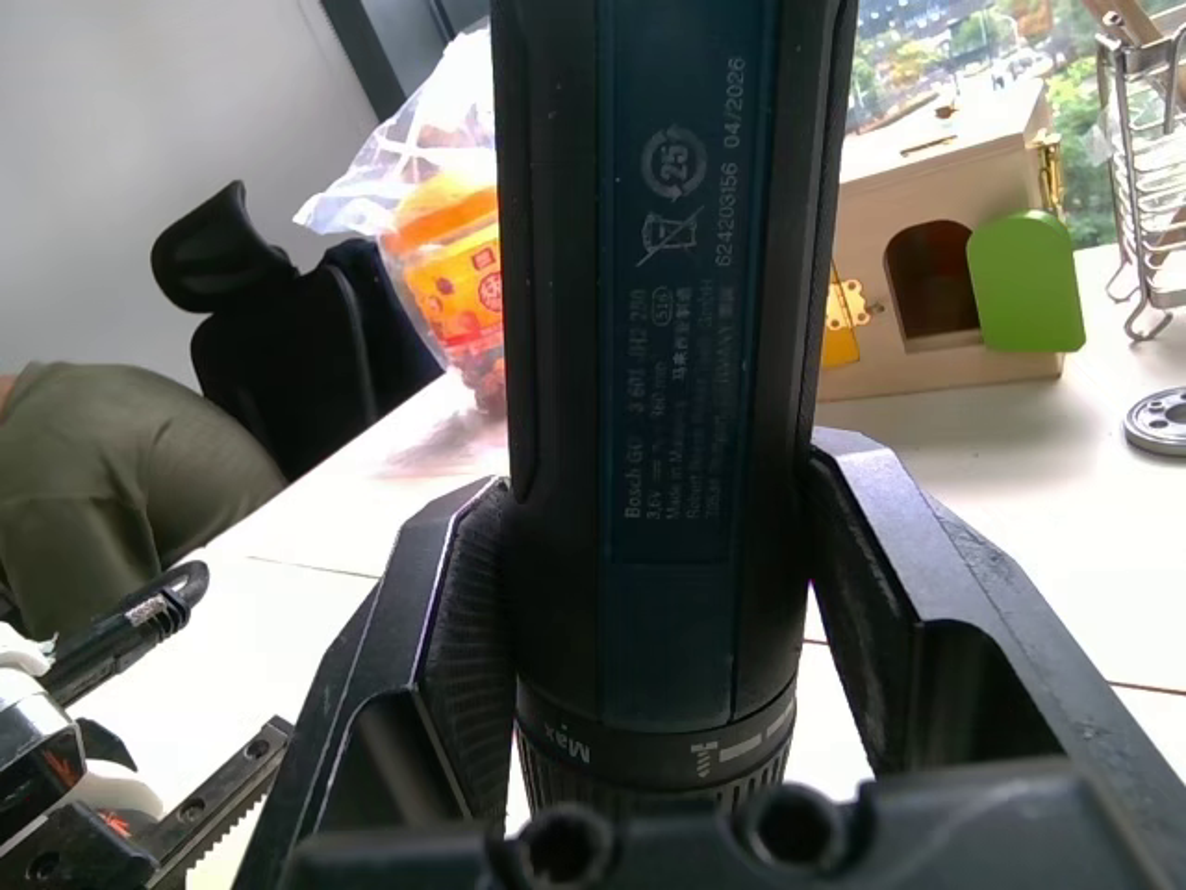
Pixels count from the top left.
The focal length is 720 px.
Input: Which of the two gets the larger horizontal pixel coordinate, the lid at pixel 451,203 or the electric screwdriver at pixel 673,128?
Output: the electric screwdriver
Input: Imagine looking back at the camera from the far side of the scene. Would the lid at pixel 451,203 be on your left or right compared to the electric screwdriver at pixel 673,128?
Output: right
